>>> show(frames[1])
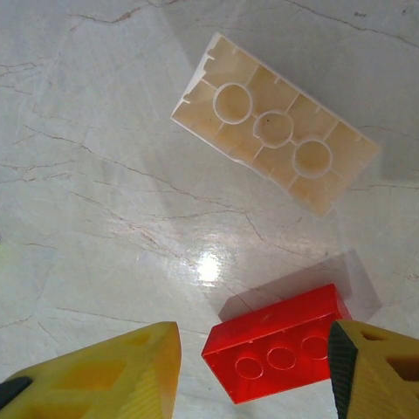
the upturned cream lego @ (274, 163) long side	6 centimetres.
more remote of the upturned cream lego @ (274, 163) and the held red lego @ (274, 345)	The held red lego.
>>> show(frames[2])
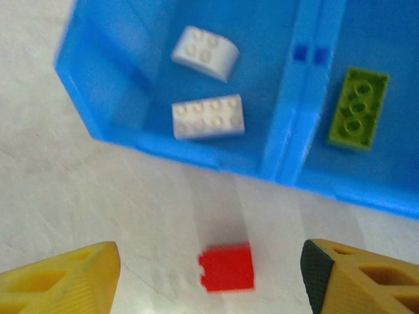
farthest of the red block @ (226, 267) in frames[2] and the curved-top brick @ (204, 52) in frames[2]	The curved-top brick.
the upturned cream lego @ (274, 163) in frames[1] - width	3 centimetres.
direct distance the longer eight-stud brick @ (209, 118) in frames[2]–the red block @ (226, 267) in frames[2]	13 centimetres.
